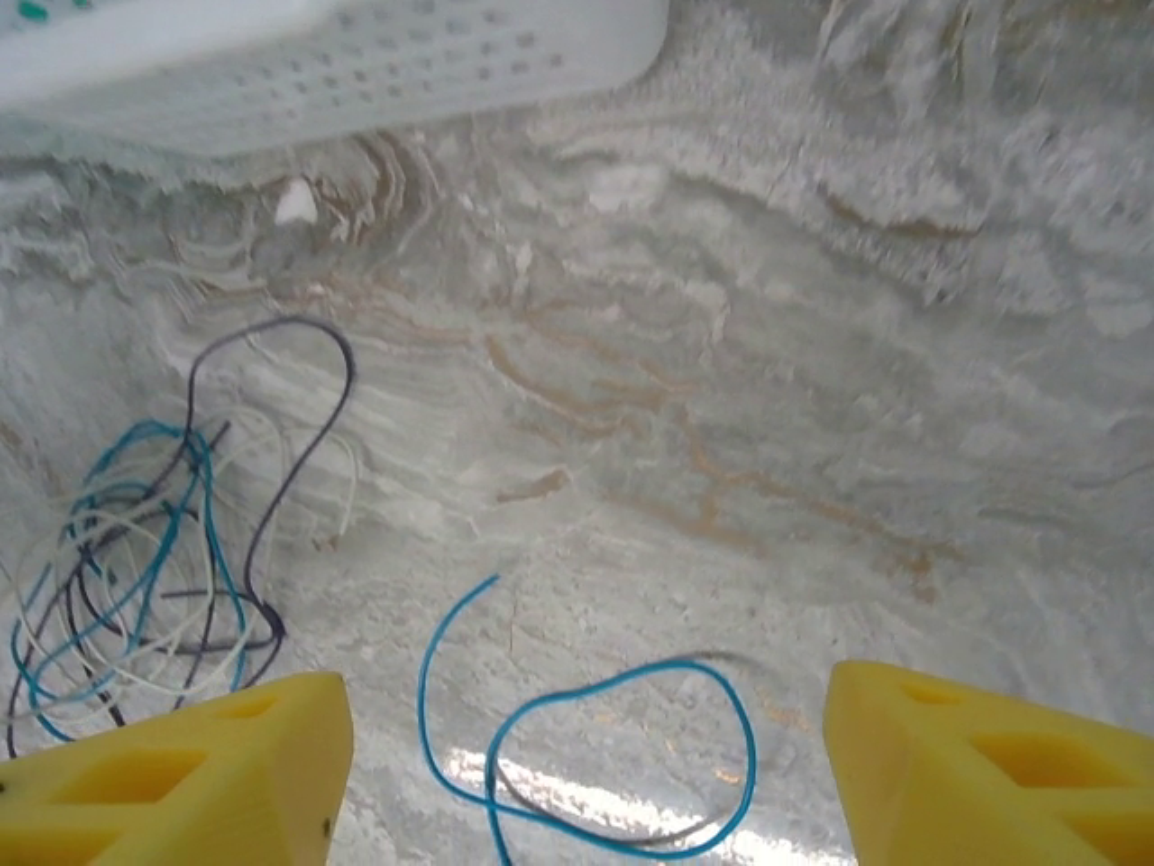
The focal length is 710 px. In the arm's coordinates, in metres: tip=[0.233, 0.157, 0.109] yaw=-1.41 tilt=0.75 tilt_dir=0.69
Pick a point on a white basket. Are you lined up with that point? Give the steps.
White basket: at (321, 53)
Where the gripper would land if lowered vertically: (747, 633)
Gap right in the image ≈ -0.078 m
Gap up in the image ≈ 0.142 m
Image right, in the arm's axes = (cos(yaw), sin(yaw)) = (cos(-1.41), sin(-1.41)) = (0.160, -0.987)
Image up, in the arm's axes = (-sin(yaw), cos(yaw)) = (0.987, 0.160)
Move = gap right × image right + gap up × image up = -0.078 × (0.160, -0.987) + 0.142 × (0.987, 0.160) = (0.128, 0.100) m
Goal = tip + move = (0.233, 0.157) + (0.128, 0.100) = (0.361, 0.257) m
Distance to move = √(0.128² + 0.100²) = 0.162 m
Lined up (within 0.02 m)? 0.162 ≥ 0.02, so no
